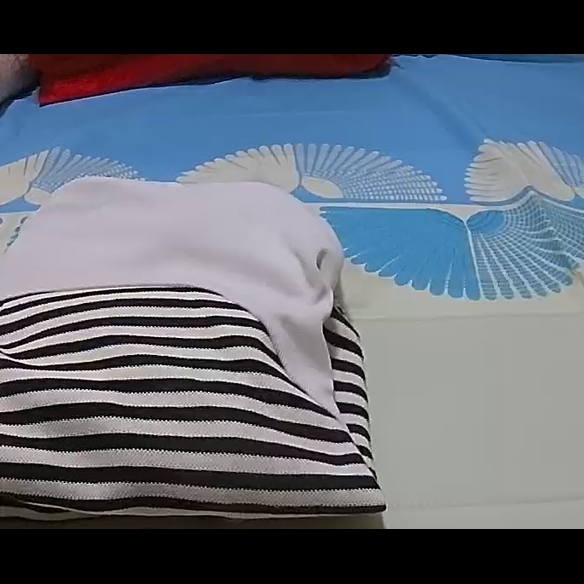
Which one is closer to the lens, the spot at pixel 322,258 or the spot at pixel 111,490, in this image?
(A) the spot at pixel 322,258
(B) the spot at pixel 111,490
B
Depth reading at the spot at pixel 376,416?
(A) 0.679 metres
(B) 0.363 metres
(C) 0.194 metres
B
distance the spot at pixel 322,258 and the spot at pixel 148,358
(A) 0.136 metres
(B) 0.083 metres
A
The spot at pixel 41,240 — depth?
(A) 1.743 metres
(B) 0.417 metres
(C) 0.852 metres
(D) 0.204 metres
B
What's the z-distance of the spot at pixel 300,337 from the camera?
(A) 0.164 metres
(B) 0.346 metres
B
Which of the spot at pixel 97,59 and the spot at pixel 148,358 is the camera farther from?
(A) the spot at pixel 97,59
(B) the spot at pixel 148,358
A
